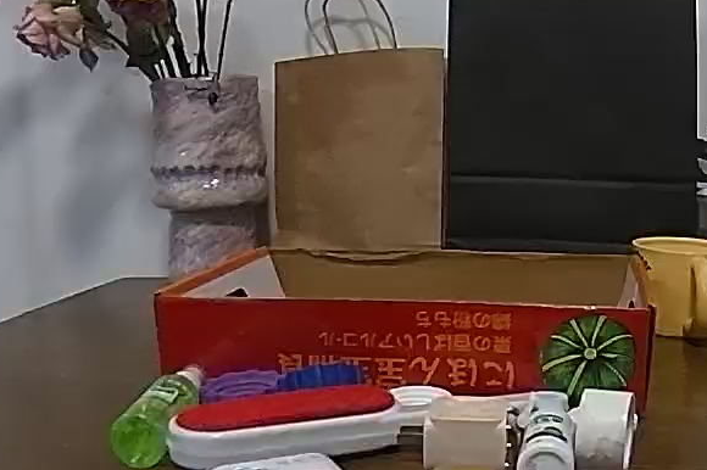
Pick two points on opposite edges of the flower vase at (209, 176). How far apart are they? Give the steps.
Physical size ≈ 13.0 cm
Endpoints: (153, 178), (266, 174)
Apparent size = √((266 - 153)² + (178 - 174)²) = 113 px
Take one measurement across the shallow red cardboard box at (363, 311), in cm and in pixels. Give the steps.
Physical size ≈ 33.1 cm
Endpoints: (156, 298), (652, 331)
Apparent size = √((652 - 156)² + (331 - 298)²) = 497 px
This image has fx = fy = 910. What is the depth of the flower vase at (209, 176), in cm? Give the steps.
Distance = focal length · physical size / apparent size = 910 · 13.0 / 113 = 104.7 cm
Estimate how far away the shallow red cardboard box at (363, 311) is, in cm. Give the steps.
Distance = focal length · physical size / apparent size = 910 · 33.1 / 497 = 60.6 cm
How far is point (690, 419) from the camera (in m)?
0.604
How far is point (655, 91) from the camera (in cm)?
84.4
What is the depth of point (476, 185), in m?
0.919
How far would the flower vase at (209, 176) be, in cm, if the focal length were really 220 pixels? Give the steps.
Distance = focal length · physical size / apparent size = 220 · 13.0 / 113 = 25.3 cm
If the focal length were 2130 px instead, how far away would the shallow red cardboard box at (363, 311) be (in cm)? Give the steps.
Distance = focal length · physical size / apparent size = 2130 · 33.1 / 497 = 141.9 cm
